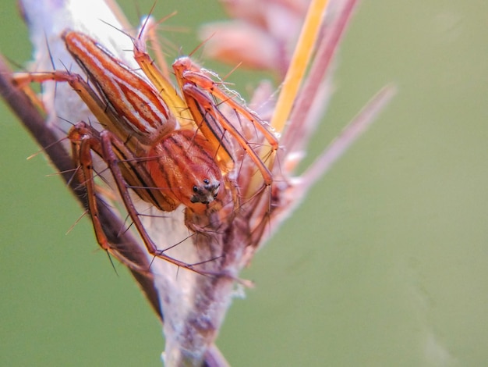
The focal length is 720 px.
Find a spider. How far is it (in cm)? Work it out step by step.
Pixel: (157, 133)
Endpoints: (17, 75), (270, 185)
Apparent size = √((270 − 17)² + (185 − 75)²) = 276 px
True size ≈ 1.4 cm
Distance = focal length × true size / apparent size = 720 × 1.4 / 276 = 3.7 cm
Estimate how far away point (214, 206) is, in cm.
3.7
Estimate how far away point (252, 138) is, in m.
0.037
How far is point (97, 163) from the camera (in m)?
0.037
